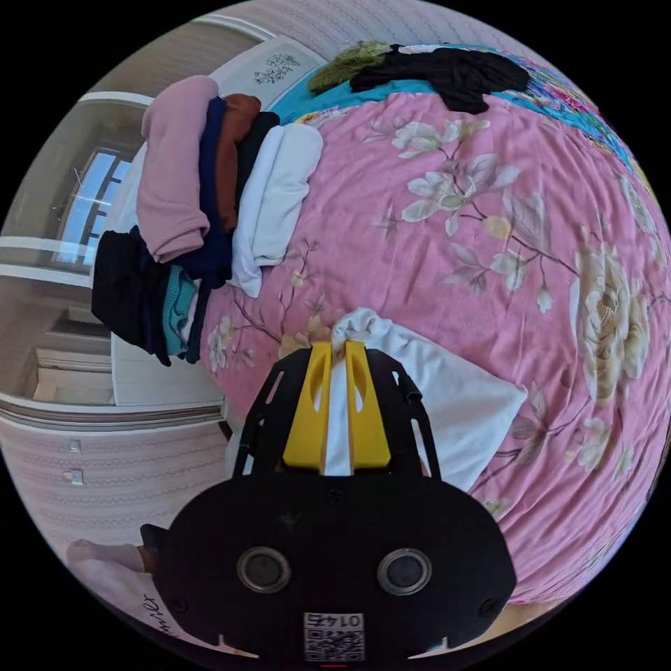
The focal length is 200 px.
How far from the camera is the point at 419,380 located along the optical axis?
160 mm

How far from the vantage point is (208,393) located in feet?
4.064

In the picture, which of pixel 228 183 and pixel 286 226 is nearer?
pixel 228 183

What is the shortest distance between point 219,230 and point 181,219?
2.33 inches

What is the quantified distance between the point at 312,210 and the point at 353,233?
0.097m

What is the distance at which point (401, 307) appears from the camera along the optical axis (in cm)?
18.5

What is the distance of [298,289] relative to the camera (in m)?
0.255

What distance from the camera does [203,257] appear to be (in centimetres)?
22.9

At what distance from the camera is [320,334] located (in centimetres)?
22.5

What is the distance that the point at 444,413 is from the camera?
0.478 feet

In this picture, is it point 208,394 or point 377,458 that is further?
point 208,394

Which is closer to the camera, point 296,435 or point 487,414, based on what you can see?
point 296,435

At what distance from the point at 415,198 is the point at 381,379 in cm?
21.6

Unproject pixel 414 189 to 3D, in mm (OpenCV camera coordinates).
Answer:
(93, -179, 179)

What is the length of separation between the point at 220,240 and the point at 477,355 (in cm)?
32.9

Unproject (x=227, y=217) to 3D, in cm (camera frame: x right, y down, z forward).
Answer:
(-14.9, -17.2, 21.3)

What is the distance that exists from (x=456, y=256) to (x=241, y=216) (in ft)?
0.917

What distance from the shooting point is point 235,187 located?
0.201 meters

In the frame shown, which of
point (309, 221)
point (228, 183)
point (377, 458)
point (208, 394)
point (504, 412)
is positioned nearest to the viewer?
point (377, 458)

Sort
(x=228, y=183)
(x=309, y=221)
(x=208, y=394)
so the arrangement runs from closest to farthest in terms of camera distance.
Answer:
(x=228, y=183) → (x=309, y=221) → (x=208, y=394)

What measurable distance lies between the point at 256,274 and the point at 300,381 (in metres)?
0.260

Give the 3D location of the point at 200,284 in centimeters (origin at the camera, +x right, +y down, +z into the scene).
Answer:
(-33.7, -14.4, 40.6)

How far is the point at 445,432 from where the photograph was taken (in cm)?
14.1
